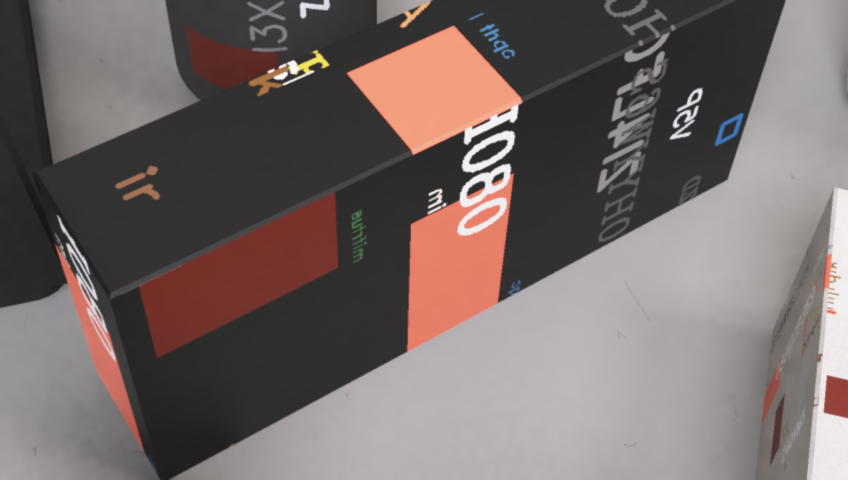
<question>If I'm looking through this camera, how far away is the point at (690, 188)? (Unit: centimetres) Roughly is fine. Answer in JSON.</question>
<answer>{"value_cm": 38}</answer>
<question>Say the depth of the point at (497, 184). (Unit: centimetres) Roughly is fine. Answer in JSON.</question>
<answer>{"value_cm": 32}</answer>
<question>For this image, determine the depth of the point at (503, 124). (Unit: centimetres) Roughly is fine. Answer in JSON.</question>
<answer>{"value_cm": 30}</answer>
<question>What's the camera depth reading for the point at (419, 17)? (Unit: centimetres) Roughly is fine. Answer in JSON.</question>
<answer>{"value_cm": 32}</answer>
